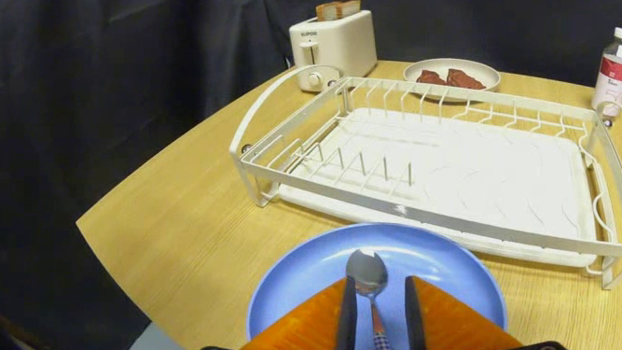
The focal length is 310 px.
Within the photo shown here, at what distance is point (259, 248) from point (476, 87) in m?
0.489

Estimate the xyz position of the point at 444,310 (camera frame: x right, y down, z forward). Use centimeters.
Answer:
(5.0, 6.3, 10.2)

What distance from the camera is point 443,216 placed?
0.210 m

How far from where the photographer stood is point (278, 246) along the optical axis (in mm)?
293

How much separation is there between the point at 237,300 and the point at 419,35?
0.785 metres

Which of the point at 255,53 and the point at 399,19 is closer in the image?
the point at 399,19

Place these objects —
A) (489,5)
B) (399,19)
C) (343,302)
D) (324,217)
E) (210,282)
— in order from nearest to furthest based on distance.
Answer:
(343,302), (210,282), (324,217), (489,5), (399,19)

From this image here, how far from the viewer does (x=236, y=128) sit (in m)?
0.536

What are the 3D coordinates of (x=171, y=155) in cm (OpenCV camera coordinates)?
(-25.0, -3.5, 50.2)

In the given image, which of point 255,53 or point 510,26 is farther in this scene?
point 255,53

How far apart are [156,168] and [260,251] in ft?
0.982

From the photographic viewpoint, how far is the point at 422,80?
0.545m

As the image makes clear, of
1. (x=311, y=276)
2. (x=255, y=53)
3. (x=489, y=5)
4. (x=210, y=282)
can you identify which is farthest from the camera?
(x=255, y=53)

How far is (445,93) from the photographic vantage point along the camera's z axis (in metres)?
0.370

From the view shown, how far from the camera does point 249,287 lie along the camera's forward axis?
260mm

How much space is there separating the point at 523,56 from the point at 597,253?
2.119ft

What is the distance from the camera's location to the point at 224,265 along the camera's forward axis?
28.7 centimetres

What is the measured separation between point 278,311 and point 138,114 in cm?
74.7

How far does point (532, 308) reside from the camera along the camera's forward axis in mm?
170

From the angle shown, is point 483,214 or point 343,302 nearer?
point 343,302

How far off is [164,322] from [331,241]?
0.194 metres

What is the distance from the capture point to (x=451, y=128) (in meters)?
0.394

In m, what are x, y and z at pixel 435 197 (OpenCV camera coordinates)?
(0.128, 0.028, 0.300)
